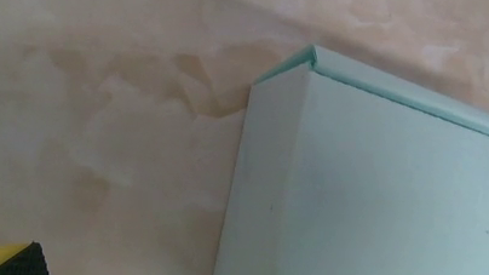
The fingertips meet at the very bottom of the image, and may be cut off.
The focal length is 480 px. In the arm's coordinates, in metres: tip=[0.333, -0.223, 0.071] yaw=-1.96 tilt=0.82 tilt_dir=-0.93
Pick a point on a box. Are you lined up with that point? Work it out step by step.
Box: pixel (384, 196)
Where the gripper would land, going straight down: (178, 247)
Error right in the picture ≈ 0.041 m
Error up in the picture ≈ 0.015 m
Picture right, in the arm's axes = (cos(yaw), sin(yaw)) = (cos(-1.96), sin(-1.96)) = (-0.379, -0.925)
Picture up, in the arm's axes = (-sin(yaw), cos(yaw)) = (0.925, -0.379)
Move = error right × picture right + error up × picture up = 0.041 × (-0.379, -0.925) + 0.015 × (0.925, -0.379) = (-0.002, -0.044) m
New position = tip + move = (0.333, -0.223) + (-0.002, -0.044) = (0.331, -0.267) m
Length of the move = √((-0.002)² + (-0.044)²) = 0.044 m
Lined up (within 0.02 m)? 0.044 ≥ 0.02, so no
